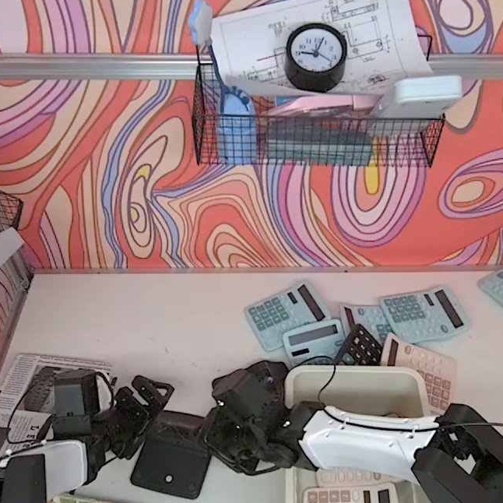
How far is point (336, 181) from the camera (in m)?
1.112
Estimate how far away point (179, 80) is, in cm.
95.7
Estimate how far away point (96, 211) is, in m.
1.150
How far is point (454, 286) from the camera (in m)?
1.194
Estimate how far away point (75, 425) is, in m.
0.756
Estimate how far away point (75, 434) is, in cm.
75.8
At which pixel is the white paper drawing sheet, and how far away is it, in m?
(376, 21), 0.842 m
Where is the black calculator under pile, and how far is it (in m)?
(364, 346), 1.024 m
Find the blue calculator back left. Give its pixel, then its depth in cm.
(272, 317), 113.1 cm
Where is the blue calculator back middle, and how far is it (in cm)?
(415, 315), 111.4 cm
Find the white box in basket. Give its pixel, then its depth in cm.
(433, 93), 71.8 cm
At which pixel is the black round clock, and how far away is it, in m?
(317, 52), 0.800 m
